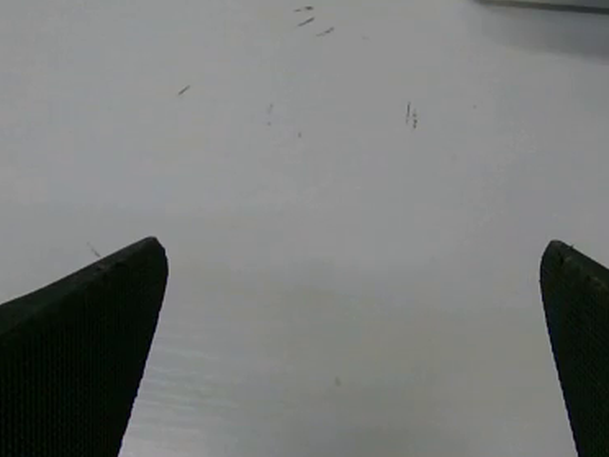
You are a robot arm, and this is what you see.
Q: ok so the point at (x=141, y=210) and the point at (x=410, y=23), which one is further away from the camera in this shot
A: The point at (x=410, y=23) sits farther back.
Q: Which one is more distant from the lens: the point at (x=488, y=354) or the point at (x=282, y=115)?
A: Looks like the point at (x=282, y=115).
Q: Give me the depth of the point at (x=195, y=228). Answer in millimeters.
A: Maybe 288 mm.
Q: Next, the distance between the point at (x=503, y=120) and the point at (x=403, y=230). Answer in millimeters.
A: approx 82 mm
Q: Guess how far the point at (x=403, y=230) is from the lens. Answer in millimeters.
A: 282 mm or so.
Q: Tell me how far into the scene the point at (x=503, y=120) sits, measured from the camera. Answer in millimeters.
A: It's roughly 309 mm from the lens.
